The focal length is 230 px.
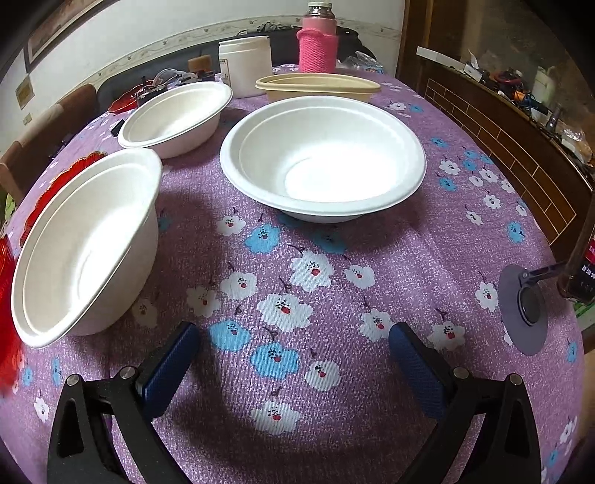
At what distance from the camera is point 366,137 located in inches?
5.93

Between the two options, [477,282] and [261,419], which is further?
[477,282]

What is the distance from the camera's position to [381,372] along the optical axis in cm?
9.9

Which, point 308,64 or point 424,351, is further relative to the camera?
point 308,64

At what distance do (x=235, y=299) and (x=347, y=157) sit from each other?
0.131 metres

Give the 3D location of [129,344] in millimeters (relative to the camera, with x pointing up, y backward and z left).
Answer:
(-52, -104, 98)

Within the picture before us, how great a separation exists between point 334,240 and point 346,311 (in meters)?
0.046

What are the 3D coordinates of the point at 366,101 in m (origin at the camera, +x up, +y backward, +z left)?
(0.151, -0.177, -0.071)

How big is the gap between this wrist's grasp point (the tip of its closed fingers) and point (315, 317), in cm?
1.7

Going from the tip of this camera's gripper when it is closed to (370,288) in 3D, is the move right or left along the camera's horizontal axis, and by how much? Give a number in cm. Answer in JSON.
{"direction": "right", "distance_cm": 4.3}

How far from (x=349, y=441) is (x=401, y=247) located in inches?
4.67

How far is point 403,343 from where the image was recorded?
0.089 metres

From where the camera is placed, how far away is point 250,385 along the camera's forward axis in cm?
9.8

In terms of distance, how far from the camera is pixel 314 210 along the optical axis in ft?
0.331

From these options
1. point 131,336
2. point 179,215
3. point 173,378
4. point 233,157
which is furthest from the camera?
point 179,215

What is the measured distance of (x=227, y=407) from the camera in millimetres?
90

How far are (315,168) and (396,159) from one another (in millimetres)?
62

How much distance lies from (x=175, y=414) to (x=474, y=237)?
0.239 m

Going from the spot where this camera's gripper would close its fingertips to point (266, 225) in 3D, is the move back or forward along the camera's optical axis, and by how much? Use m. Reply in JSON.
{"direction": "forward", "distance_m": 0.020}

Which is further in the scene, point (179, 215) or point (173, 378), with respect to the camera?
point (179, 215)

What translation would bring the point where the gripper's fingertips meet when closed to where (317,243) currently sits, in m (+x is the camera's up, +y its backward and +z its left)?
(0.045, -0.011, -0.013)

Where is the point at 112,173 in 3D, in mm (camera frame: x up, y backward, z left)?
(63, -124, 137)

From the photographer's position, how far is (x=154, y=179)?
0.101 m

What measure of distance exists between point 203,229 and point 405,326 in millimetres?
138

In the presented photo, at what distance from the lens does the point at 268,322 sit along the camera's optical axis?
0.379 feet

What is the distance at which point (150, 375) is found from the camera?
6.2cm

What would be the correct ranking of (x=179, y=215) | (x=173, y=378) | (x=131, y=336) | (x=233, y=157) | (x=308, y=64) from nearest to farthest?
1. (x=173, y=378)
2. (x=131, y=336)
3. (x=233, y=157)
4. (x=179, y=215)
5. (x=308, y=64)
